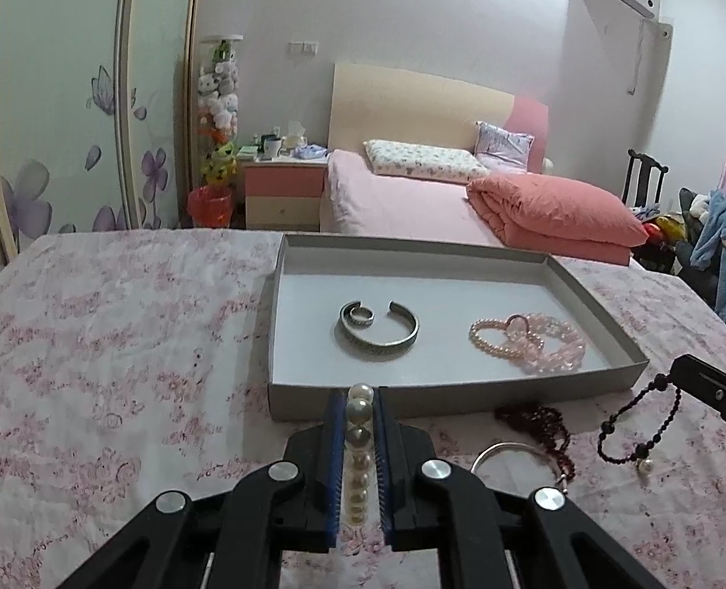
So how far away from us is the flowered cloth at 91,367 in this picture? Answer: Roughly 22.5 cm
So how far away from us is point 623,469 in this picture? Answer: Roughly 20.2 cm
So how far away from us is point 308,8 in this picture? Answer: Roughly 166.8 cm
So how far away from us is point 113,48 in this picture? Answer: Roughly 91.8 cm
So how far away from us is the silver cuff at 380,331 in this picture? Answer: Roughly 31.0 cm
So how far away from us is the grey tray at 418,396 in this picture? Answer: Roughly 22.0 cm
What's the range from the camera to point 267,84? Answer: Roughly 189.3 cm
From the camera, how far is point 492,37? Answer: Roughly 185.5 cm
